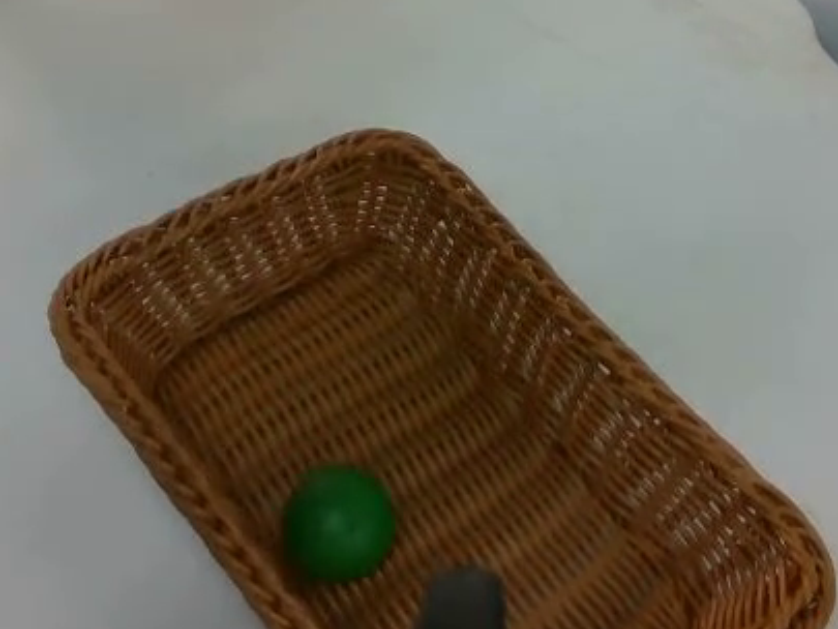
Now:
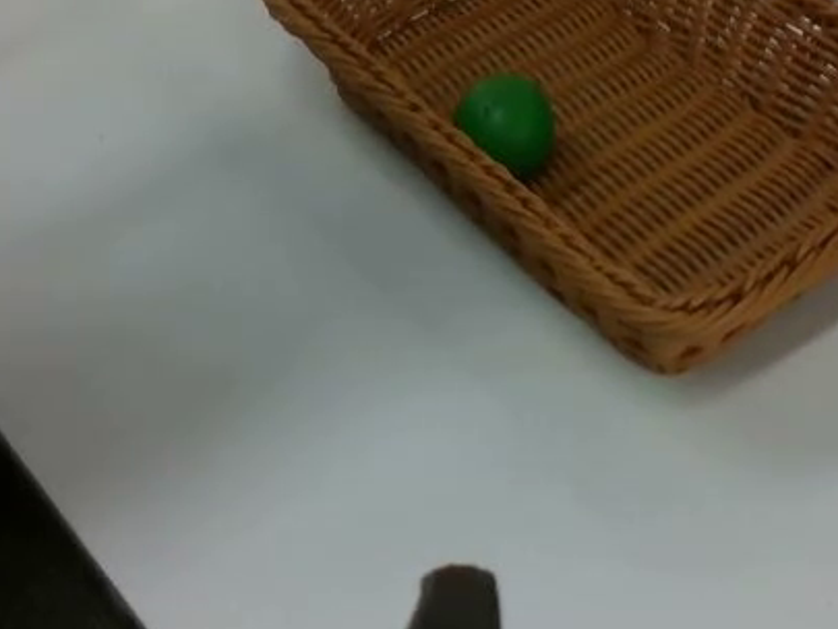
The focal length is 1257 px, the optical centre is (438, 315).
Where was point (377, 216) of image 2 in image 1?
[170, 594]
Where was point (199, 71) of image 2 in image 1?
out of view
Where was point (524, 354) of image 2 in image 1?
out of view
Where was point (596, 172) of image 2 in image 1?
[416, 558]
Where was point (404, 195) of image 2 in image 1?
[203, 564]
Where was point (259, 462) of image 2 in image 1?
out of view
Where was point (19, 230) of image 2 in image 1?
out of view
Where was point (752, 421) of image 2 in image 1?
out of view
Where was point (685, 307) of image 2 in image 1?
out of view
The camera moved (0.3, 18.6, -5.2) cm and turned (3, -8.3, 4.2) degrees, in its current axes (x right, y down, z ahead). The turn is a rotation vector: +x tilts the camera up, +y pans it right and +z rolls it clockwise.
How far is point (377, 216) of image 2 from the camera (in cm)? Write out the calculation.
Match in image 1: (170, 594)
Lens distortion: small
With the camera's turn undone = (170, 594) rotated by (-3, 8.3, -4.2) degrees = (377, 670)
Shift in y = 670 - 216 = 454 px
Pixels from centre = 670 - 315 = 355 px
Depth = (focal length * move down - pixels from centre * move ahead) / shift = (1257 * 18.6 - 355 * (-5.2)) / 454 = (23380.2 - (-1846)) / 454 = 25226.2 / 454 = 55.6 cm
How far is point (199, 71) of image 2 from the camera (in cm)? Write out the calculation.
Match in image 1: out of view, so can't triangulate
Depth by eye ≈ 63.3 cm
